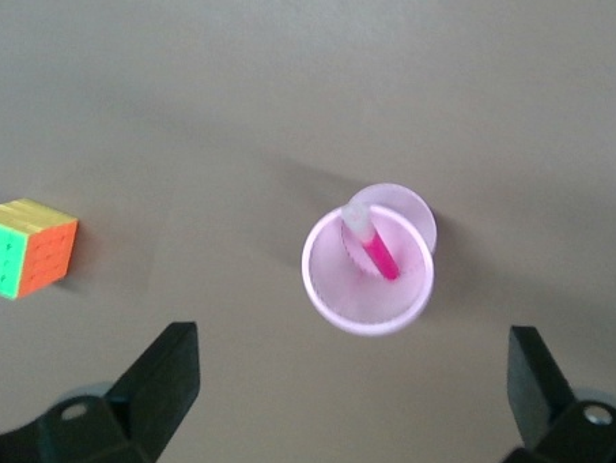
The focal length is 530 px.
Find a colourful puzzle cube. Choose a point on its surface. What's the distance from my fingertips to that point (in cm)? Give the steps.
Where the fingertips would meet: at (354, 357), depth ≈ 16.4 cm
Colourful puzzle cube: at (16, 249), depth ≈ 44.0 cm
Forward = object depth − fingertip depth = 44.0 − 16.4 = 27.6 cm
Right of the fingertips ≈ -30.2 cm
Down from the fingertips ≈ 1.5 cm
Total distance = √(forward² + right² + down²) = √(27.6² + (-30.2)² + 1.5²) = 40.9 cm
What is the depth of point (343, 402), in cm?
47.1
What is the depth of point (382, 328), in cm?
35.4
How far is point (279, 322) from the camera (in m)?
0.471
